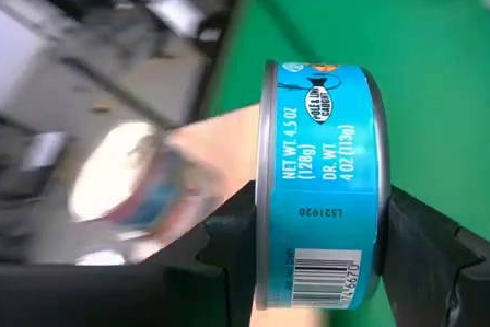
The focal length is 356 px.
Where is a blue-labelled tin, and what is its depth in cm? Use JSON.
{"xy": [318, 185], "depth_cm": 8.8}
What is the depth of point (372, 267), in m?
0.094
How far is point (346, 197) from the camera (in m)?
0.088
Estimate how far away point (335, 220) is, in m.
0.088
